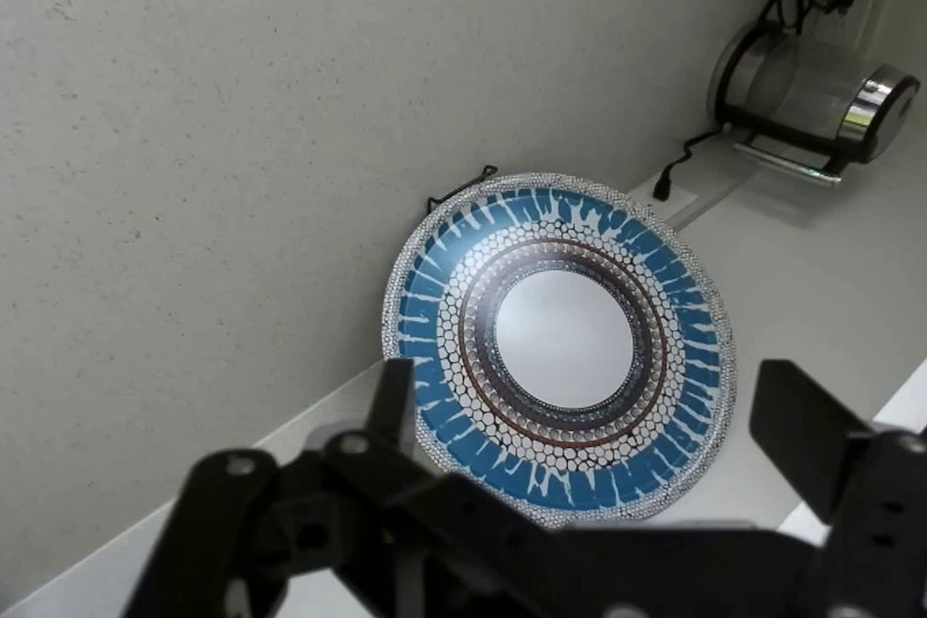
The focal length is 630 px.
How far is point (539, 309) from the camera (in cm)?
75.7
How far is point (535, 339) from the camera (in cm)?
73.8
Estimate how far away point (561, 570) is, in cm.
7.6
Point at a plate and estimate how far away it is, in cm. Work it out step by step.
Position in the image: (555, 320)
Edge pixels: (398, 258), (723, 435)
Size in the image = √((723 - 398)² + (435 - 258)²) = 370 px
Real size ≈ 42.3 cm
Distance from the camera = focal length × real size / size in the image = 630 × 42.3 / 370 = 72.0 cm
